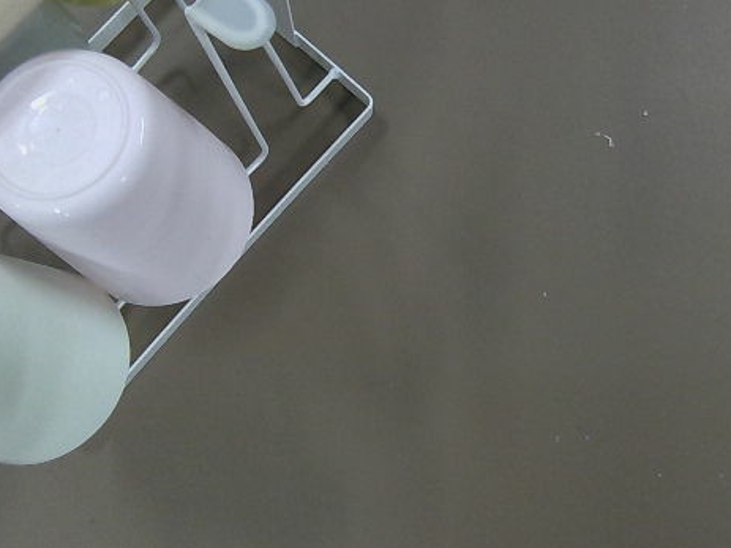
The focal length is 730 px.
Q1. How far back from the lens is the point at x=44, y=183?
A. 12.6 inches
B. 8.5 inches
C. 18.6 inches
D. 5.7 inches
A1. B.

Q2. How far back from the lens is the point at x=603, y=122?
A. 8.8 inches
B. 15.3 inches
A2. B.

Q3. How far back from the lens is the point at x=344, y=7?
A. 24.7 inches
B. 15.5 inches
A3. B.

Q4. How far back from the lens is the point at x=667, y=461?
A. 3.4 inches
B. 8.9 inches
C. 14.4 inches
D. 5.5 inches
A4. C.

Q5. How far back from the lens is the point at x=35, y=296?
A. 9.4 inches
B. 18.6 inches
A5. A.

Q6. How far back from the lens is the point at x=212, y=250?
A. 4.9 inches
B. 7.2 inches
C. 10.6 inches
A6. C.

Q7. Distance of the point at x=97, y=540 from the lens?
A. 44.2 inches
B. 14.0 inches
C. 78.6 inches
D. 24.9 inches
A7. B.

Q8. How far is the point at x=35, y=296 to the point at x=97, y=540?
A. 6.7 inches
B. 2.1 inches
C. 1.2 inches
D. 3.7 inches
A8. A.

